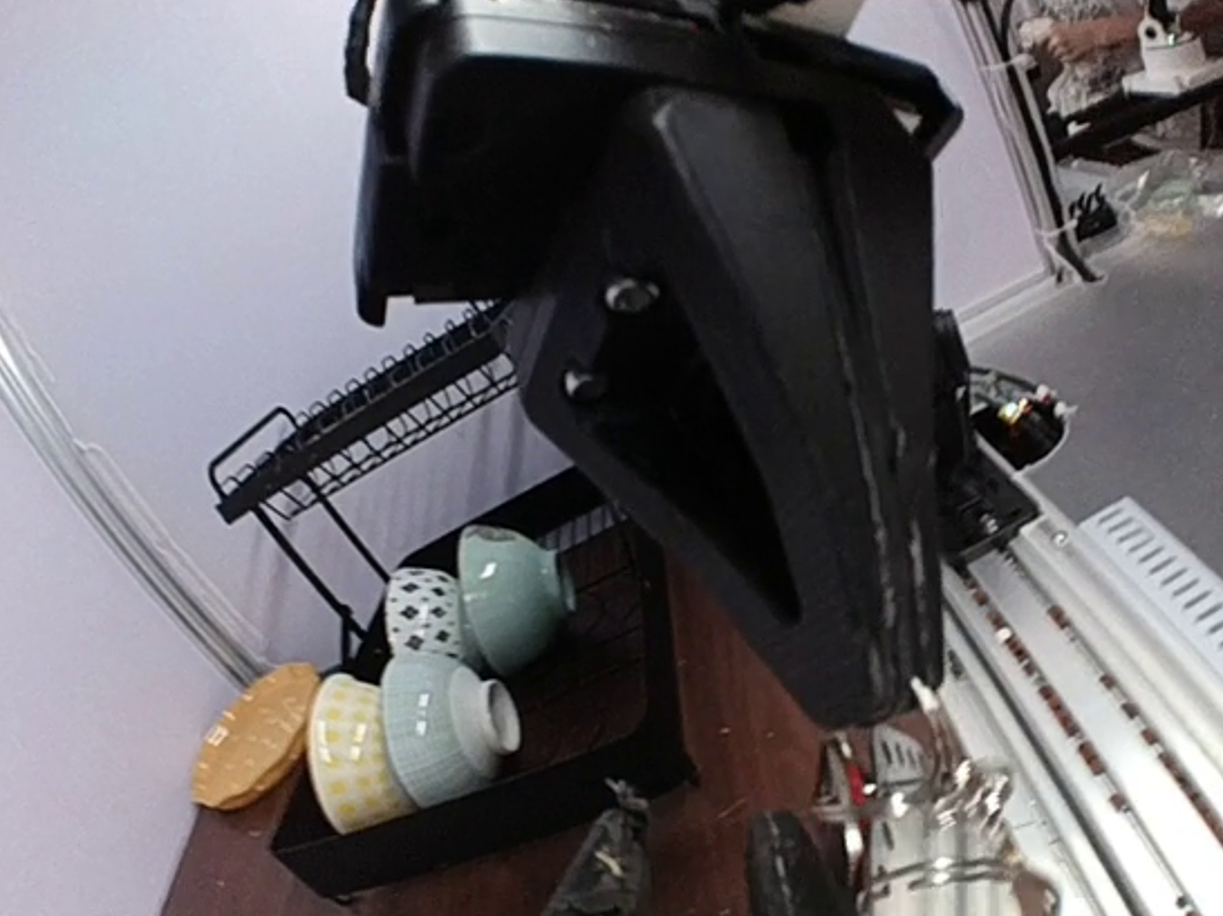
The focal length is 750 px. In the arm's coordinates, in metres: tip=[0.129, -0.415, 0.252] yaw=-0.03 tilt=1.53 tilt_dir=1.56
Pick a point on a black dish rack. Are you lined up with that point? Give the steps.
Black dish rack: pixel (599, 706)
Where the gripper would land, going straight down: below the image
Error right in the image ≈ -0.196 m
Error up in the image ≈ 0.298 m
Image right, in the arm's axes = (cos(yaw), sin(yaw)) = (cos(-0.03), sin(-0.03)) = (1.000, -0.030)
Image up, in the arm's axes = (-sin(yaw), cos(yaw)) = (0.030, 1.000)
Move = error right × image right + error up × image up = -0.196 × (1.000, -0.030) + 0.298 × (0.030, 1.000) = (-0.187, 0.304) m
Goal = tip + move = (0.129, -0.415) + (-0.187, 0.304) = (-0.058, -0.111) m
Length of the move = √((-0.187)² + 0.304²) = 0.357 m
Lined up (within 0.02 m)? 0.357 ≥ 0.02, so no
